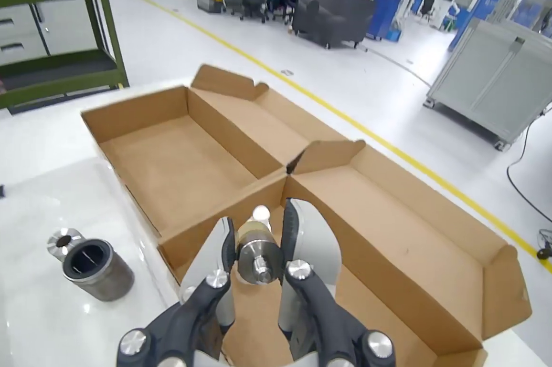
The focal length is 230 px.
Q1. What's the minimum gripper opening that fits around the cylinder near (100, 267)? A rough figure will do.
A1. 53 millimeters

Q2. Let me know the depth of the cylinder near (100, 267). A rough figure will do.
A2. 234 millimeters

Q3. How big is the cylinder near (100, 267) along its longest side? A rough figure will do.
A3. 80 millimeters

